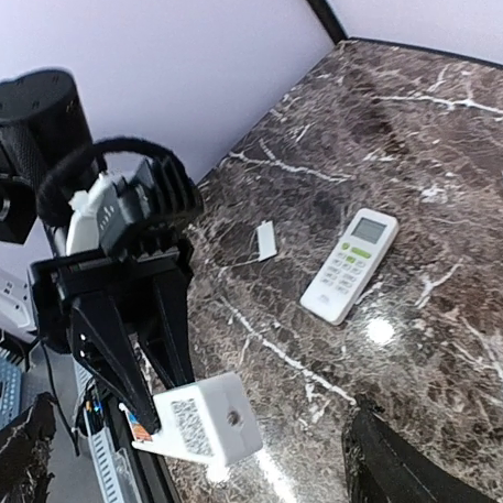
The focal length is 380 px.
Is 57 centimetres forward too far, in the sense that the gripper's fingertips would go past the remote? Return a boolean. true
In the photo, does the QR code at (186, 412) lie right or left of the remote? left
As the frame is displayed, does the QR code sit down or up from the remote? down
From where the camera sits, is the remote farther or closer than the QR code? farther
